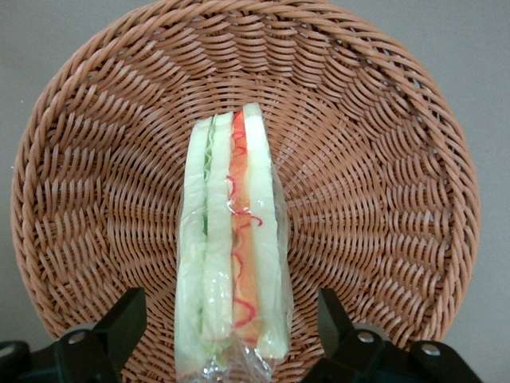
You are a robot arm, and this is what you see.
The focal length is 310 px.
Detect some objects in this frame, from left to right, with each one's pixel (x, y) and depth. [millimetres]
wrapped sandwich: [233, 306], 128 mm
brown wicker basket: [372, 161], 223 mm

